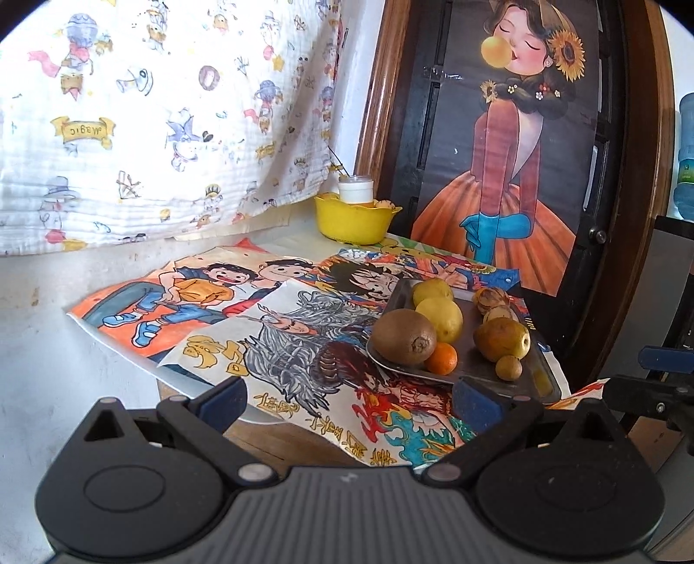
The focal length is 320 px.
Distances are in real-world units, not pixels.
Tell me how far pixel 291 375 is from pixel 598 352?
106.1cm

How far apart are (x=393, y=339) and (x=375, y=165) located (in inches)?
27.63

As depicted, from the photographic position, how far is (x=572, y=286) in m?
1.002

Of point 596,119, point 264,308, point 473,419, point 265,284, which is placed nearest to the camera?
point 473,419

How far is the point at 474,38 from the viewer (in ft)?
2.599

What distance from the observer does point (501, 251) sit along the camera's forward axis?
1038 millimetres

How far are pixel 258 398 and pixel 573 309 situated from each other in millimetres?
1240

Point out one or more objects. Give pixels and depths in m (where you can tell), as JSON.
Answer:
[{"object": "metal tray", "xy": [469, 373]}, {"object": "yellow lemon", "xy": [439, 319]}, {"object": "brown kiwi", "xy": [404, 336], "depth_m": 0.270}]

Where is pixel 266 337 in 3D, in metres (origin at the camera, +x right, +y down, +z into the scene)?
(-0.078, 0.034, 0.295)

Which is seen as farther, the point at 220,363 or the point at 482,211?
the point at 482,211

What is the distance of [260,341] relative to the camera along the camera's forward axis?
0.931 ft

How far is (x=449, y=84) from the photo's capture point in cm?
88.4

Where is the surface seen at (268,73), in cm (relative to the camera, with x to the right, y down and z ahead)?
(-12.1, -33.8, 38.0)

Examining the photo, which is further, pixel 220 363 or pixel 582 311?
pixel 582 311

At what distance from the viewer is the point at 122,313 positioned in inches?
10.44

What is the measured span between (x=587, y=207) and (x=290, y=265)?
106.2cm

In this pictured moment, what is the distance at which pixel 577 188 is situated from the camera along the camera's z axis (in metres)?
0.887

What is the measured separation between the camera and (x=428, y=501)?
0.049 m
